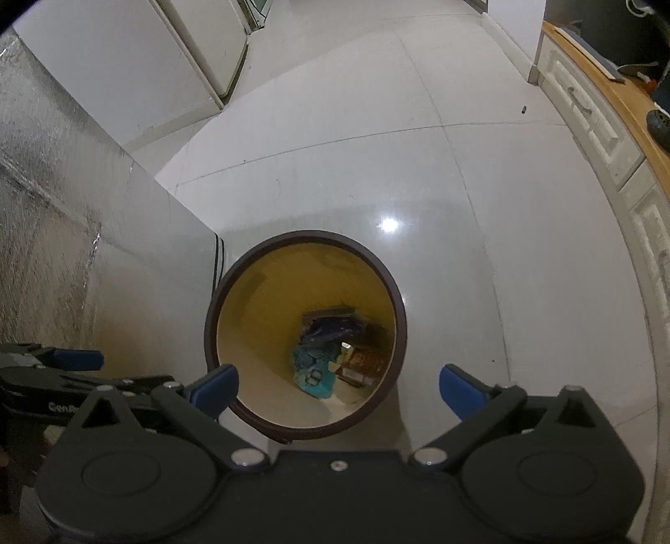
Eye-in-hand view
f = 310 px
[request] Which is at a greater distance from the camera, pixel <372, 124> or pixel <345, 280>? Answer in JSON.
[reply] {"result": "pixel <372, 124>"}
[request] depth check: pixel <213, 72> vs pixel <581, 119>, which is farther
Answer in JSON.
[reply] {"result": "pixel <213, 72>"}
[request] What's the range from the camera to pixel <395, 497> (cm)? Answer in JSON.
[reply] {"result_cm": 4.5}
[request] How far is pixel <345, 310> from me, looking through this camera (cm)? Answer in JSON.
[reply] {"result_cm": 57.0}
[request] Depth reading at pixel <316, 113> (cm)? Answer in JSON.
[reply] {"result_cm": 80.4}
[request] How far off is pixel <345, 280> from pixel <395, 497> (cm)? Answer in JSON.
[reply] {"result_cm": 43.2}
